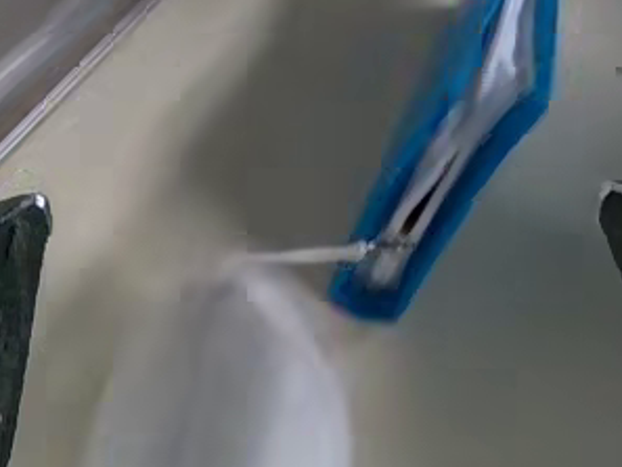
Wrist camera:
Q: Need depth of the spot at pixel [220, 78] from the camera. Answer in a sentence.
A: The spot at pixel [220, 78] sits 260 mm from the camera.
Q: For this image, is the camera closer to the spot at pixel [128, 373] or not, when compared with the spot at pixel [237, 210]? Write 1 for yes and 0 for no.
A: 1
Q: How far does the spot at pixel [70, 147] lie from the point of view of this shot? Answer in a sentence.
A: From where the picture was taken, the spot at pixel [70, 147] is about 224 mm away.
